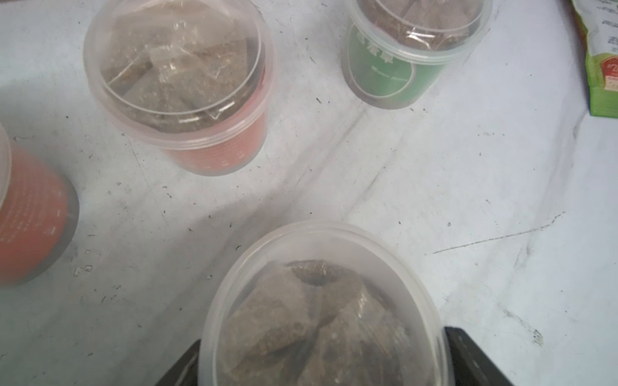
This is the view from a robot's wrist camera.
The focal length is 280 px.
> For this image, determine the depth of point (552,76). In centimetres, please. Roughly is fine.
21
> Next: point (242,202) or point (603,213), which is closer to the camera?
point (242,202)
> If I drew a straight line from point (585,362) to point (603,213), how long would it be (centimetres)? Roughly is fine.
9
